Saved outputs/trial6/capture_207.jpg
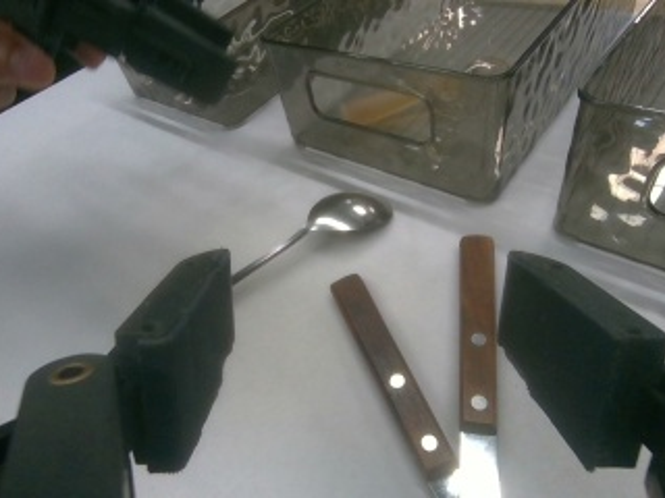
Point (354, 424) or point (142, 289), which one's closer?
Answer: Point (354, 424)
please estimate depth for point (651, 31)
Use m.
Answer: 0.234 m
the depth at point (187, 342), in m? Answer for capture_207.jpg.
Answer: 0.072 m
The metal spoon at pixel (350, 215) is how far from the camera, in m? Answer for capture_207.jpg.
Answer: 0.253 m
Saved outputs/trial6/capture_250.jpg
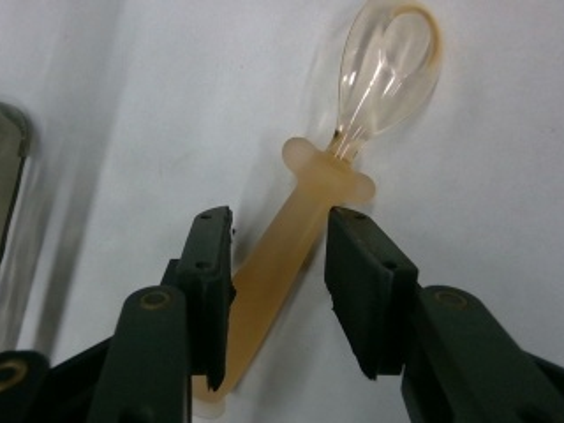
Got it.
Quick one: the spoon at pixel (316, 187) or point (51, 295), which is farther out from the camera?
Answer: Point (51, 295)
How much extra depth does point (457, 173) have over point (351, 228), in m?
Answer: 0.031 m
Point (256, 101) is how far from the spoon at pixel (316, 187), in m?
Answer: 0.040 m
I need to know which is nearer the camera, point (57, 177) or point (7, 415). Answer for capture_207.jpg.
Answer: Point (7, 415)
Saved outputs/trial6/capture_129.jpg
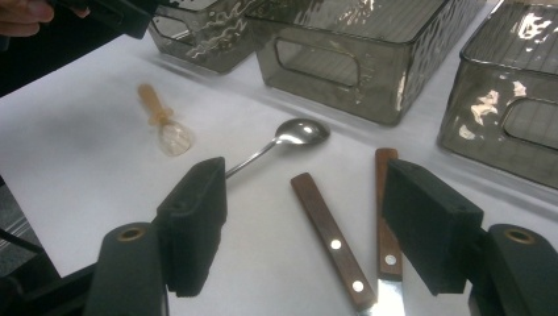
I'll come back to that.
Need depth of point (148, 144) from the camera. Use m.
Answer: 0.284 m
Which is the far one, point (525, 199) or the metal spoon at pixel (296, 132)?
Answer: The metal spoon at pixel (296, 132)
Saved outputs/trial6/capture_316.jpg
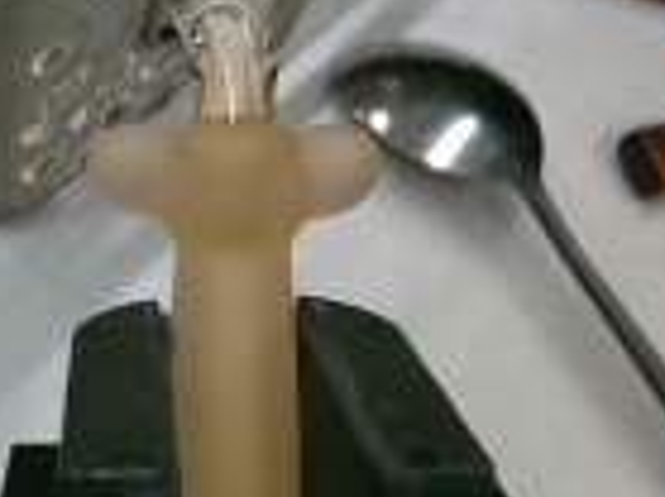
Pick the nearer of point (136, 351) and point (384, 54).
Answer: Point (136, 351)
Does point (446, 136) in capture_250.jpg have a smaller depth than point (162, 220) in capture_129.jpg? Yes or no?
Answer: No
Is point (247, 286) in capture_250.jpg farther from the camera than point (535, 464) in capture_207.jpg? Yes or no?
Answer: No
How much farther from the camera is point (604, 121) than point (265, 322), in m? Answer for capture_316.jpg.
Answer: 0.174 m
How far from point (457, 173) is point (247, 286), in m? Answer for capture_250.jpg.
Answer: 0.068 m
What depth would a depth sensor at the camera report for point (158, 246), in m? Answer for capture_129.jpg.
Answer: 0.062 m
